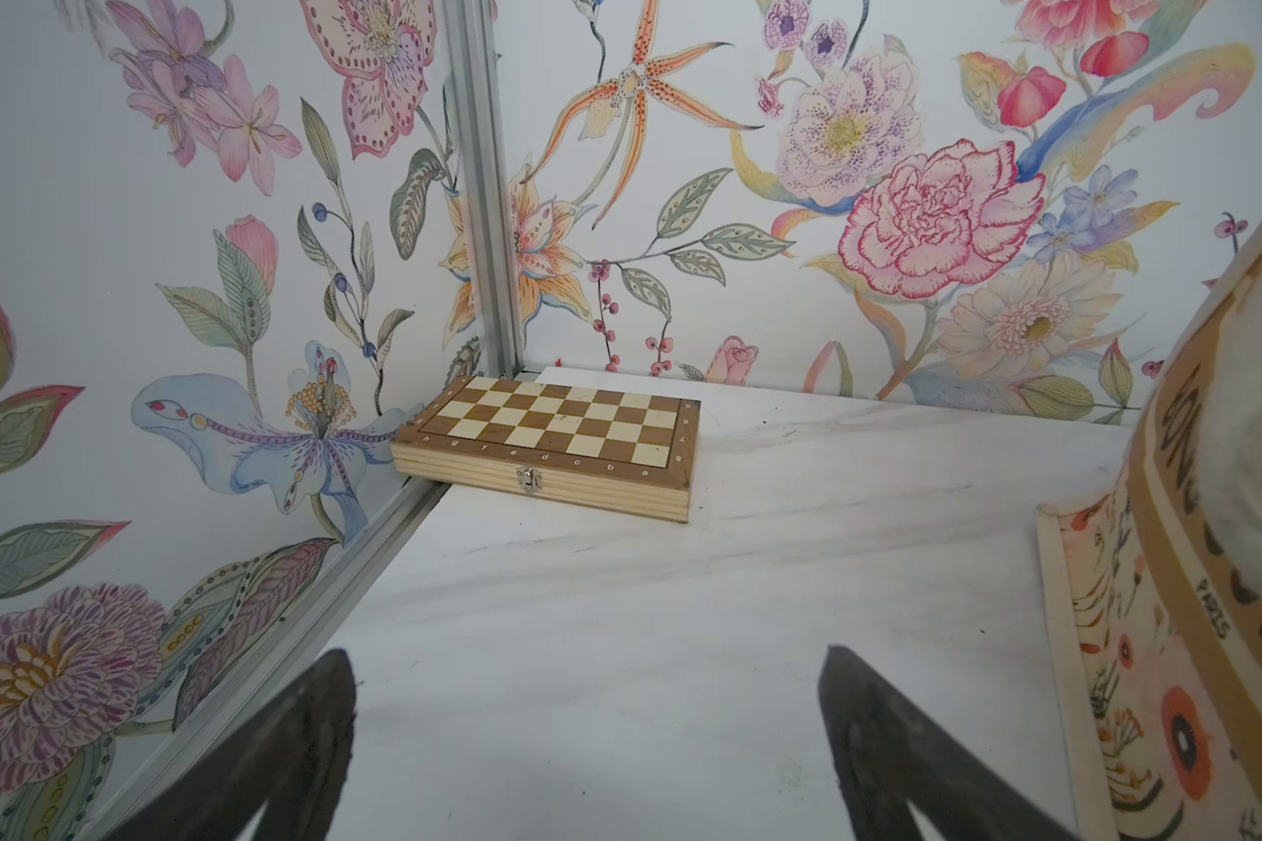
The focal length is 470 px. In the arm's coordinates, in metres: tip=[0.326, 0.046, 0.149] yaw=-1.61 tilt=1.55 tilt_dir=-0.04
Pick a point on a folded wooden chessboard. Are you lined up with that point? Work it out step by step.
Folded wooden chessboard: pixel (557, 436)
Going straight down, the gripper lands: below the picture
Gap right in the picture: about -0.028 m
Gap up in the picture: about 0.267 m
Picture right, in the arm's axes = (cos(yaw), sin(yaw)) = (cos(-1.61), sin(-1.61)) = (-0.039, -0.999)
Picture up, in the arm's axes = (-sin(yaw), cos(yaw)) = (0.999, -0.039)
Move = gap right * picture right + gap up * picture up = -0.028 * (-0.039, -0.999) + 0.267 * (0.999, -0.039) = (0.268, 0.018) m
Target = tip + move = (0.326, 0.046) + (0.268, 0.018) = (0.594, 0.064) m
Distance to move = sqrt(0.268^2 + 0.018^2) = 0.269 m
Lined up (within 0.02 m)? 0.269 >= 0.02, so no
